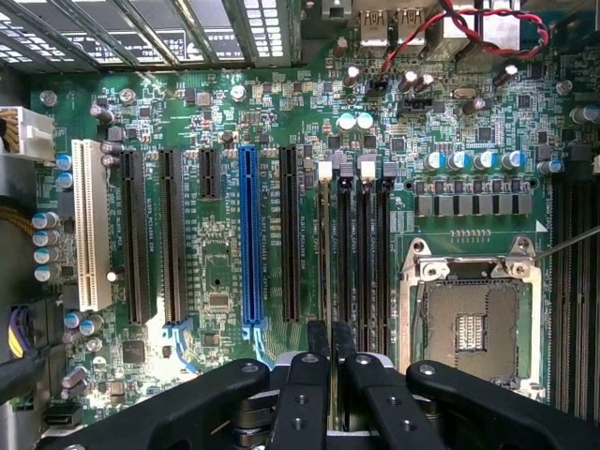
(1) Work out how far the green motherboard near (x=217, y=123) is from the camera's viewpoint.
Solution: 19.5 centimeters
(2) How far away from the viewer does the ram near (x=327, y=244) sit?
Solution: 19.1 centimeters
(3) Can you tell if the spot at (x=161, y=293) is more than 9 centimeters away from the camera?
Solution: yes
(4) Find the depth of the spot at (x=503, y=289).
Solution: 19.7 centimeters
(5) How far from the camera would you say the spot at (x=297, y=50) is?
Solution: 17.9 centimeters
